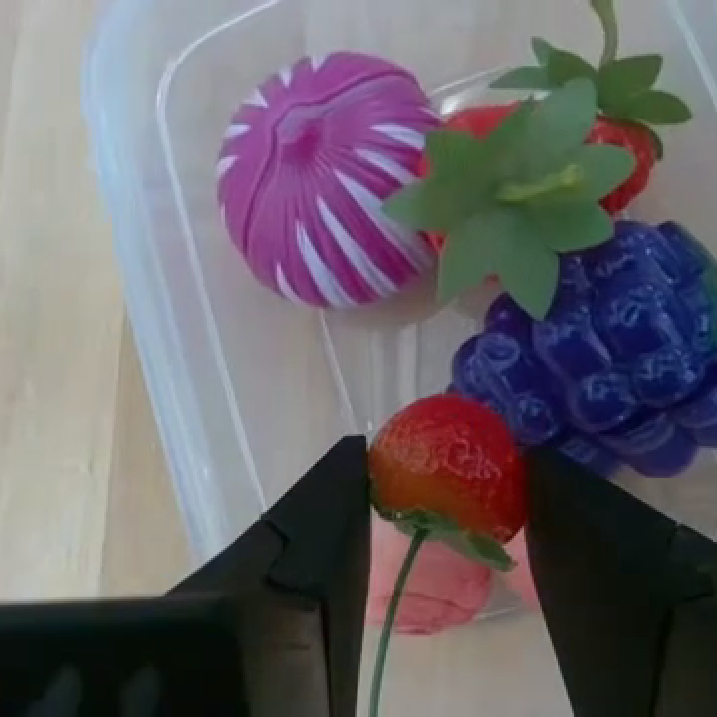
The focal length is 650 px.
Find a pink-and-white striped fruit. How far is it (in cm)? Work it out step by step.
Location: (321, 174)
Endpoints: (321, 307), (332, 53)
Size in pixels = √((332 - 321)² + (307 - 53)²) = 254 px
Physical size ≈ 5.2 cm
Distance from the camera = focal length · physical size / size in pixels = 650 · 5.2 / 254 = 13.3 cm
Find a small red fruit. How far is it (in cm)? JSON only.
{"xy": [447, 463], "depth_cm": 9.5}
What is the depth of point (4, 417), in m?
0.185
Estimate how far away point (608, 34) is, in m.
0.144
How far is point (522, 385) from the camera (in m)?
0.119
